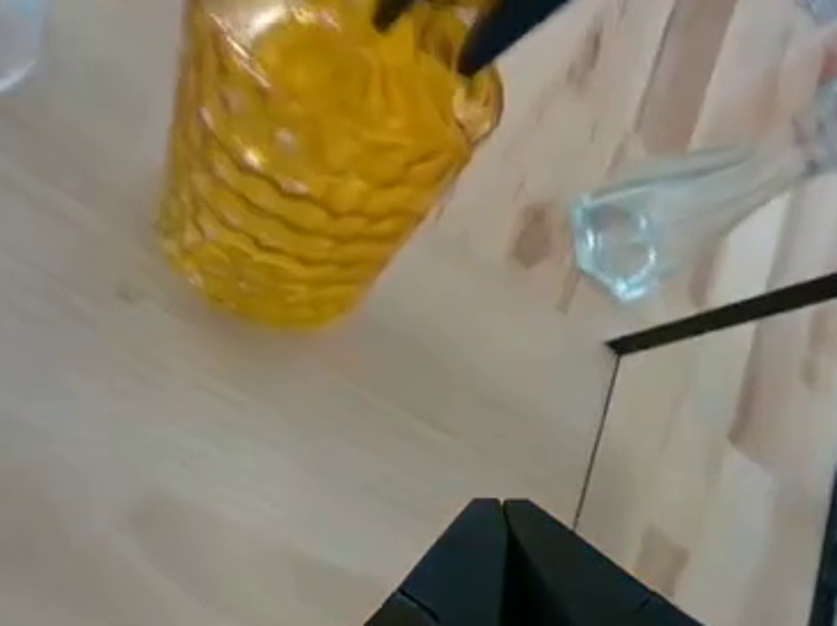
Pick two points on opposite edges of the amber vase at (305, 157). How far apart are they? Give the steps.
Actual size ≈ 7.0 cm
Opposite edges: (170, 157), (472, 157)
Size in pixels = 472 - 170 = 302 px
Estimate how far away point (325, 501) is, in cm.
22.8
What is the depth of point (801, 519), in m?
0.426
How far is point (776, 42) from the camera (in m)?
0.496
